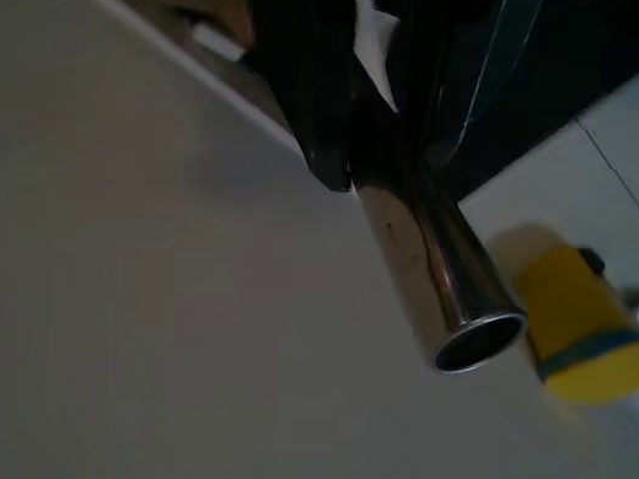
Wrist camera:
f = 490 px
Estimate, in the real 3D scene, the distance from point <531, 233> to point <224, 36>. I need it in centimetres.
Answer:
~69.5 cm
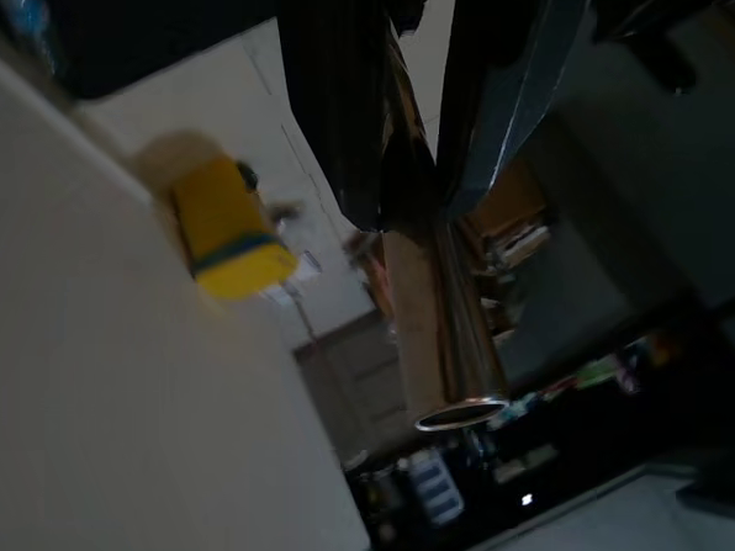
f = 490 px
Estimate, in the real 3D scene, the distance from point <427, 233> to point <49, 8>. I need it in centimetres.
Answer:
~83.1 cm
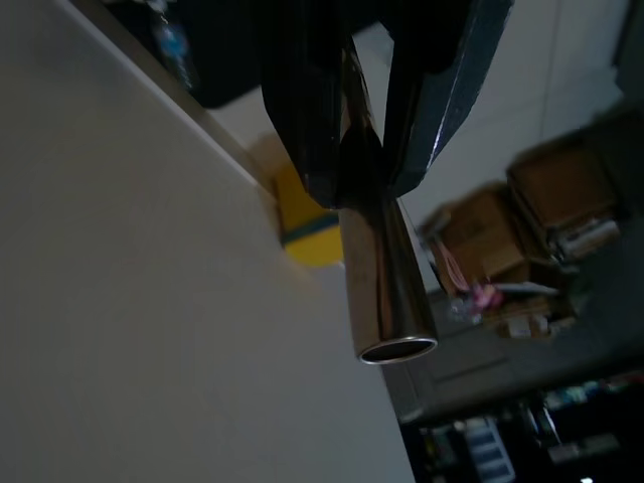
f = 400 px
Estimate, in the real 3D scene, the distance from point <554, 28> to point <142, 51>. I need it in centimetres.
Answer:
~91.6 cm
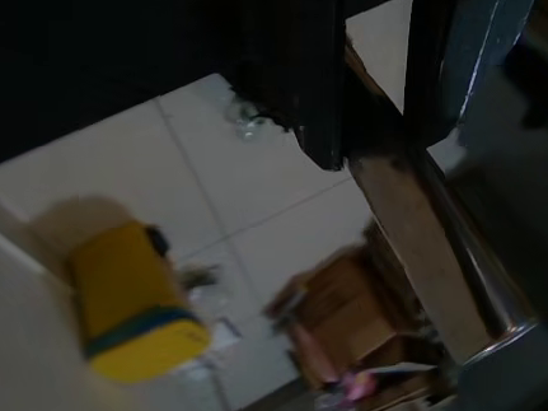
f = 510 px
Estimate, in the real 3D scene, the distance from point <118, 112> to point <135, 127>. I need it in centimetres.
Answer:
~5.0 cm
